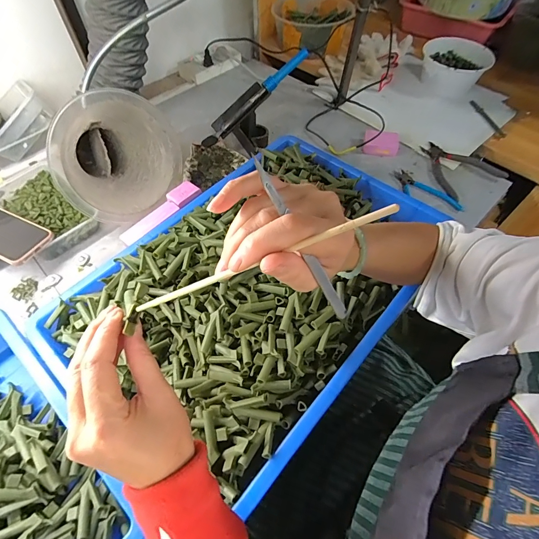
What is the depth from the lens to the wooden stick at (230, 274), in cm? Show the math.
Edge pixels: (136, 309), (398, 206)
True size across the view ~ 18.2 cm
Size in the image = sqrt((398 - 136)**2 + (309 - 206)**2) = 282 px
Focal length ~ 320 px
Depth = focal length * true size / size in the image = 320 * 18.2 / 282 = 20.7 cm
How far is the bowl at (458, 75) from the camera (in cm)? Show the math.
Edge pixels: (422, 61), (495, 61)
True size across the view ~ 19.1 cm
Size in the image = 495 - 422 = 73 px
Depth = focal length * true size / size in the image = 320 * 19.1 / 73 = 83.7 cm
